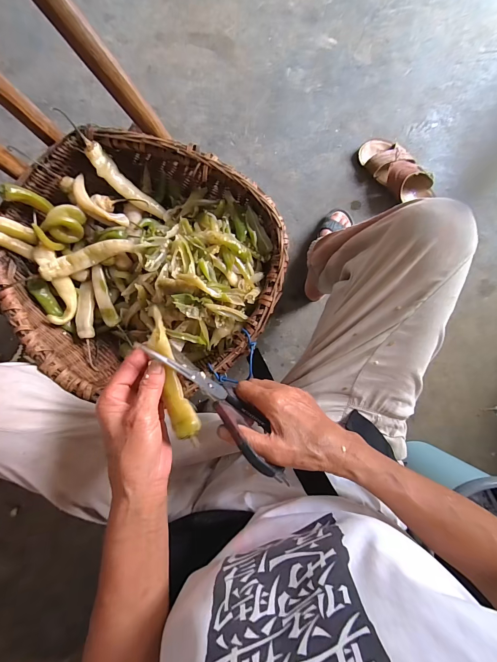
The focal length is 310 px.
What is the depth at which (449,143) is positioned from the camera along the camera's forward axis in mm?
786

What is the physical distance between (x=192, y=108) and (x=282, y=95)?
0.23 m

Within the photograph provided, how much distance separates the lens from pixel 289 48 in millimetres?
780

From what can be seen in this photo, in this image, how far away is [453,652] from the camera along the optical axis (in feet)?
0.57

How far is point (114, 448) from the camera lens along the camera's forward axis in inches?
10.52

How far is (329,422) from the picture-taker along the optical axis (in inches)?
12.91

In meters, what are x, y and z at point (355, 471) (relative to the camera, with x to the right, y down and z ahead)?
(0.103, 0.136, 0.300)

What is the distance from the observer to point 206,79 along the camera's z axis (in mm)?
786

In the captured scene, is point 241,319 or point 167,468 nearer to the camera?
point 167,468

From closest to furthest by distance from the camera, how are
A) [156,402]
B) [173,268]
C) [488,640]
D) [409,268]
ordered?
[488,640] < [156,402] < [409,268] < [173,268]

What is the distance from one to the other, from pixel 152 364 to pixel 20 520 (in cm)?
85.5

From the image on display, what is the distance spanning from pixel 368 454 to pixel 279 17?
1017 mm

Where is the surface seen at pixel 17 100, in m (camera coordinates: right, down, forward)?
(-0.267, -0.267, 0.360)

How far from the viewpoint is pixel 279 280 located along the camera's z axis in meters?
0.41

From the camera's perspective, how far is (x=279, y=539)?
11.71 inches

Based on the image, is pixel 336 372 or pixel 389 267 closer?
pixel 389 267

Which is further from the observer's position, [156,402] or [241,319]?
[241,319]

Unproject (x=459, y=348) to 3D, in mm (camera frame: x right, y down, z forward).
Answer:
(582, 48, 857)

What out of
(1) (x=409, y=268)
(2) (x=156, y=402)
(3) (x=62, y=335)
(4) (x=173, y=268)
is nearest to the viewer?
(2) (x=156, y=402)

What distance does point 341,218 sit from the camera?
0.77 metres

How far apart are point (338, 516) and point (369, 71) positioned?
38.63 inches

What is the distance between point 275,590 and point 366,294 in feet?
1.01

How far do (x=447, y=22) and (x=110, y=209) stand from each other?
37.49 inches
